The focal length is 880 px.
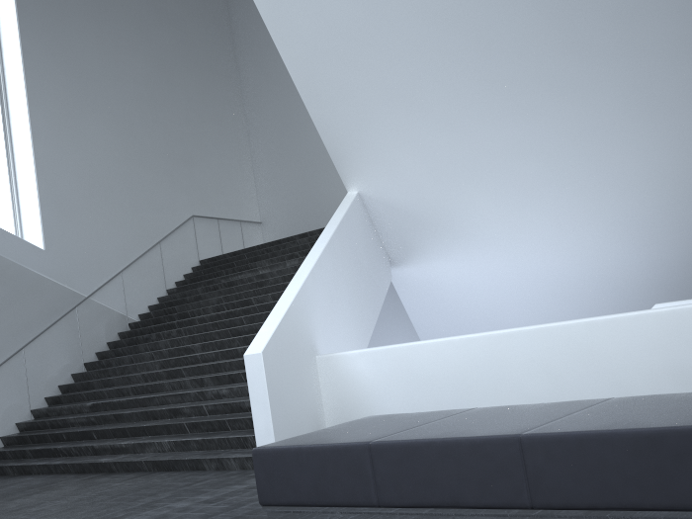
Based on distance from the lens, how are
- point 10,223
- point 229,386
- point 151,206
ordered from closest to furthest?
point 229,386 < point 10,223 < point 151,206

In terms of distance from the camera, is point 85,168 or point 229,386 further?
point 85,168

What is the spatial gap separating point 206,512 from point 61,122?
38.7ft

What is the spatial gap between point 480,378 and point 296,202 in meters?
14.0

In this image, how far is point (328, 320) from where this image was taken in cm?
1224

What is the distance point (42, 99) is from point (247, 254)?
5.45 meters

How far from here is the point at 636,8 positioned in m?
9.52

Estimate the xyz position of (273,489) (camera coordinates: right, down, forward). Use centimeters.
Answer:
(-54, 172, 660)

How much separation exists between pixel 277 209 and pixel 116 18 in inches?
265

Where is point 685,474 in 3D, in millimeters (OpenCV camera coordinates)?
(1774, 1120, 4689)

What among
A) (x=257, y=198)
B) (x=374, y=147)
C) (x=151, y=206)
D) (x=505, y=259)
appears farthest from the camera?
(x=257, y=198)

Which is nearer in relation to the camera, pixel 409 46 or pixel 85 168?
pixel 409 46

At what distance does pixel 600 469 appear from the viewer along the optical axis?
4.98 meters

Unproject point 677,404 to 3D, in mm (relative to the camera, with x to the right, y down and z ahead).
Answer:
(2059, 901, 5554)

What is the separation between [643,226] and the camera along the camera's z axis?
1264 centimetres

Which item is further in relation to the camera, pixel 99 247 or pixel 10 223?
pixel 99 247

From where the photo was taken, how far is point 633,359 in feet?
28.7

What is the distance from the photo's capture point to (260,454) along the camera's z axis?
263 inches

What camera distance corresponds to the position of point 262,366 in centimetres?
960

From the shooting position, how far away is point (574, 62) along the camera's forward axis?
34.7 ft

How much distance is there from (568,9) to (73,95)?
11.3 metres

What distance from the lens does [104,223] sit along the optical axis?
58.9 ft

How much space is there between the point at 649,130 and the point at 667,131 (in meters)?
0.21
